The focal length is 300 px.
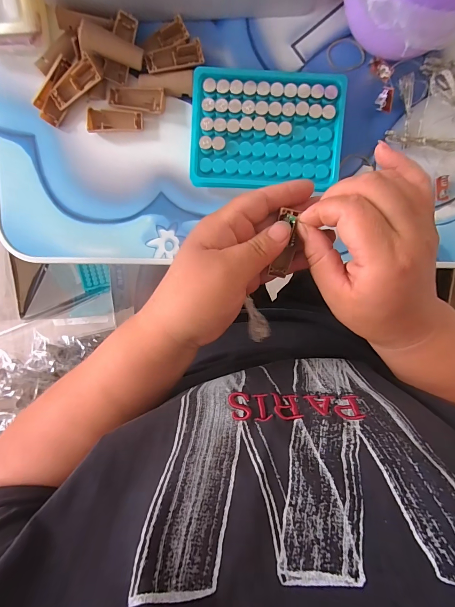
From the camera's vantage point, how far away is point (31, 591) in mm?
128

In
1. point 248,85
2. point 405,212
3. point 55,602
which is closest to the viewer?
point 55,602

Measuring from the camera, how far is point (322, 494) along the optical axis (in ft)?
0.513

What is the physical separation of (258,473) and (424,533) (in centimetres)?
8.2

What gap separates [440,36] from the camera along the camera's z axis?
0.221 meters

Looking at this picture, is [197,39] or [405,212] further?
[197,39]

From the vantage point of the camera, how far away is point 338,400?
20.1 cm

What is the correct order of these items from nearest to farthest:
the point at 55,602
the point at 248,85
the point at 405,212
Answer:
the point at 55,602 → the point at 405,212 → the point at 248,85

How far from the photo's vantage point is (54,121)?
0.276 m

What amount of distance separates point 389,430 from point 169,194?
26.0cm

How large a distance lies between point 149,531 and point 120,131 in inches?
12.25

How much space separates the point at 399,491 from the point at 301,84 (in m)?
0.301

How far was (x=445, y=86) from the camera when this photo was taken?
26.3cm

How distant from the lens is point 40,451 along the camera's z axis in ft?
0.706

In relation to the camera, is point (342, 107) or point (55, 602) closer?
point (55, 602)

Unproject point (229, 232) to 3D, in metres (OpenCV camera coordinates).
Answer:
(0.001, -0.046, 0.192)

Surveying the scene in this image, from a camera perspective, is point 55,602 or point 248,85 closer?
point 55,602

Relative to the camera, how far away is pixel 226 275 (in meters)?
0.180

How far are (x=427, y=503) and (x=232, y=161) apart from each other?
0.901ft

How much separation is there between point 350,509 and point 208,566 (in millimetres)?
75

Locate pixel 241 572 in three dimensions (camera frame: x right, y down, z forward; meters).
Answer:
(0.006, 0.125, 0.139)

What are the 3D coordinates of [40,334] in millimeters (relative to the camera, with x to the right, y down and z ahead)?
(-441, 72, 702)

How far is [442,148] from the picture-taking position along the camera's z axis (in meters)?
0.271
